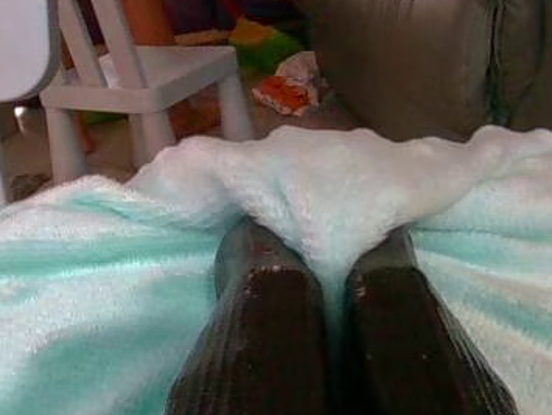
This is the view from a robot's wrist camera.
- Depth to the spot at (520, 145), please.
A. 76 millimetres
B. 142 millimetres
C. 267 millimetres
- B. 142 millimetres
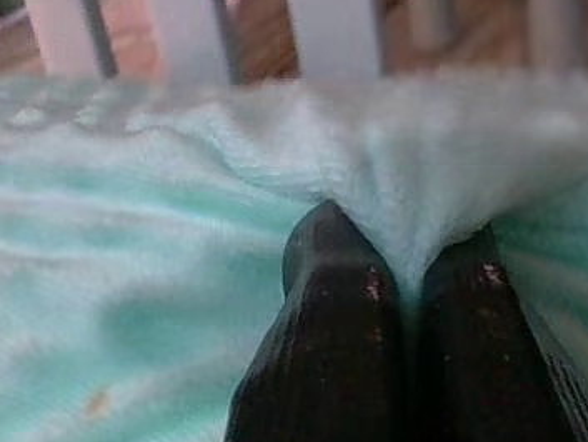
- Depth to the fabric at pixel (408, 200), please.
A. 174 millimetres
B. 84 millimetres
- B. 84 millimetres
